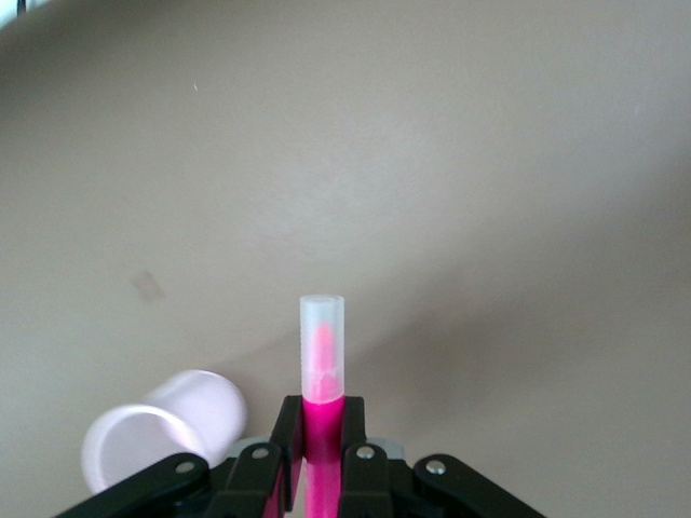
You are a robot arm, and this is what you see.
true distance the spot at (404, 227) to the spot at (666, 168): 8.9 in
the spot at (660, 134) camera depth: 13.7 in
line length the spot at (393, 246) to the spot at (604, 209): 7.2 in
the spot at (335, 277) z distance from camera: 15.1 in
est. distance the spot at (342, 209) to the spot at (660, 134): 10.9 in
distance camera to the spot at (666, 168): 13.8 in
distance camera to the spot at (604, 209): 14.1 in
the spot at (393, 246) camera distance: 14.8 in
